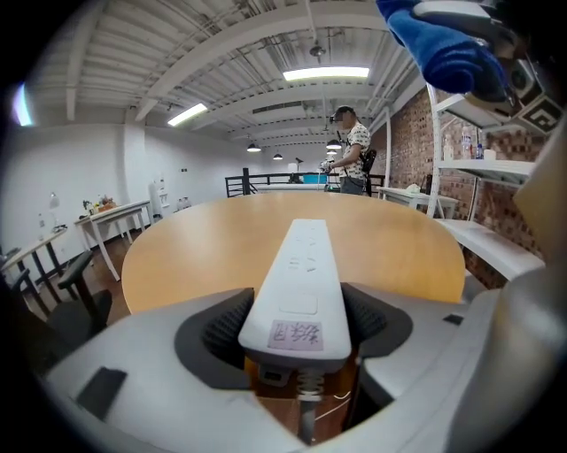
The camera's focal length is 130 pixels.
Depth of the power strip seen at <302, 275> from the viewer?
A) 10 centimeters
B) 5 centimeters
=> A
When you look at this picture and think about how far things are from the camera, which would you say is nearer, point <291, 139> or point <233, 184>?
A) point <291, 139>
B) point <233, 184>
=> B
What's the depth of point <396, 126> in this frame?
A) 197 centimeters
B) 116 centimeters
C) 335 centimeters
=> A
